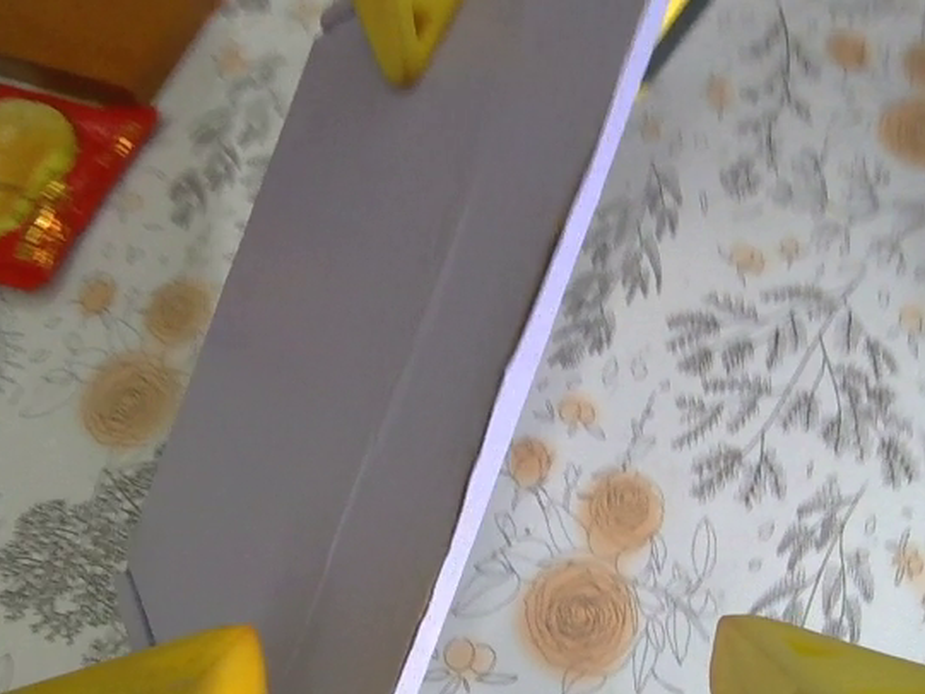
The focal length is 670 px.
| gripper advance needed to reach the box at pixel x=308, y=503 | 3.9 cm |
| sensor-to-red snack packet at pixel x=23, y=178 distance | 29.1 cm |
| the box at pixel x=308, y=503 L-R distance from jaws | left: 3.5 cm |
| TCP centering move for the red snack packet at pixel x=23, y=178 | left: 20.3 cm, up: 3.7 cm |
